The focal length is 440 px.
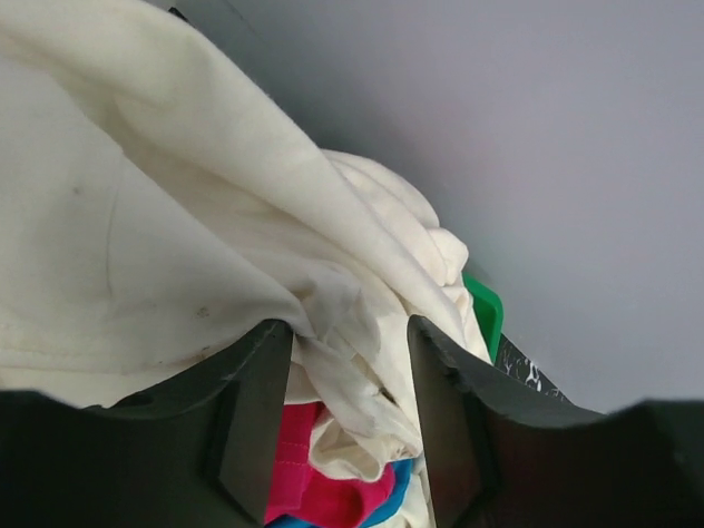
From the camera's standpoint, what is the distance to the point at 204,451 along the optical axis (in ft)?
0.217

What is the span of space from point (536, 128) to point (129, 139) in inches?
7.44

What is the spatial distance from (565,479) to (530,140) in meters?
0.217

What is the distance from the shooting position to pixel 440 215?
33.0 cm

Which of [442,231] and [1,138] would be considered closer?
[1,138]

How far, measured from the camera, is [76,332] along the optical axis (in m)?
0.127

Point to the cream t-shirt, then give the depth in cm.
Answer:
(164, 218), 13.0 cm

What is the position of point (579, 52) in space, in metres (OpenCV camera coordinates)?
(0.095, -0.088, 0.179)

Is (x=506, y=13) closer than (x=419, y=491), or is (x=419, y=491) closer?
(x=506, y=13)

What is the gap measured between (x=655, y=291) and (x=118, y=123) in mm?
333

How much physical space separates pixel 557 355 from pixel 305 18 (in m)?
0.418

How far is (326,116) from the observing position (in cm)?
28.4

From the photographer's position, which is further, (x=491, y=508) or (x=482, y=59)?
(x=482, y=59)

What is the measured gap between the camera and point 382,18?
0.204m

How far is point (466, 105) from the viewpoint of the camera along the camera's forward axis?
22.9cm

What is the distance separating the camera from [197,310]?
0.135 metres

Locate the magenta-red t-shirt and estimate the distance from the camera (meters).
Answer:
[320, 487], 0.200 meters

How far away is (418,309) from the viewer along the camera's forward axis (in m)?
0.175

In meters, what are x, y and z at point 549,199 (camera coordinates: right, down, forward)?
(0.121, -0.039, 0.264)

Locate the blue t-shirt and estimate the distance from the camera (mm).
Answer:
(387, 502), 225 mm
